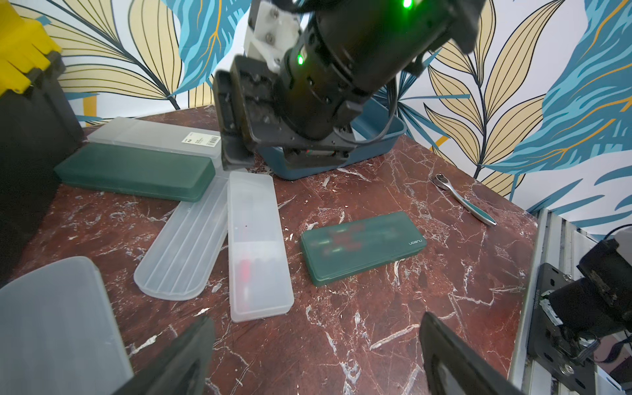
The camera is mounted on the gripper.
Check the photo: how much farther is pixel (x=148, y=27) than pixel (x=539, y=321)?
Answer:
4 inches
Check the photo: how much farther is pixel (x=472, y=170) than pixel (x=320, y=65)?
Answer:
20 inches
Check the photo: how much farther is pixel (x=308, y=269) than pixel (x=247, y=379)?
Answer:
3 inches
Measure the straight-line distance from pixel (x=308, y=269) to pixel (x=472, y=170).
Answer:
23 inches
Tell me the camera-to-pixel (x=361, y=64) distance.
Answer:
5 inches
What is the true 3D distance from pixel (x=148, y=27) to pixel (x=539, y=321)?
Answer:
32 inches
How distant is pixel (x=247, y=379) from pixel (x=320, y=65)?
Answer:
11 inches
